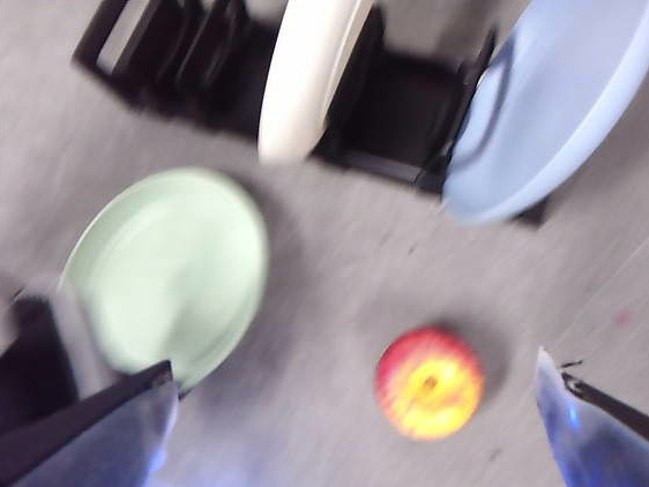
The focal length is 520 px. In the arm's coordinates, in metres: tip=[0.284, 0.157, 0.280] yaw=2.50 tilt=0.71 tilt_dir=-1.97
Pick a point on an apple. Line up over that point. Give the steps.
Apple: pixel (430, 382)
Spot straight below the gripper: (428, 419)
Gap right in the picture ≈ 0.006 m
Gap up in the picture ≈ 0.021 m
Picture right, in the arm's axes = (cos(yaw), sin(yaw)) = (cos(2.50), sin(2.50)) = (-0.801, 0.598)
Picture up, in the arm's axes = (-sin(yaw), cos(yaw)) = (-0.598, -0.801)
Move = gap right × picture right + gap up × picture up = 0.006 × (-0.801, 0.598) + 0.021 × (-0.598, -0.801) = (-0.017, -0.013) m
New position = tip + move = (0.284, 0.157) + (-0.017, -0.013) = (0.267, 0.144) m
Distance to move = √((-0.017)² + (-0.013)²) = 0.021 m
Lined up to begin with (within 0.02 m)? 0.021 ≥ 0.02, so no
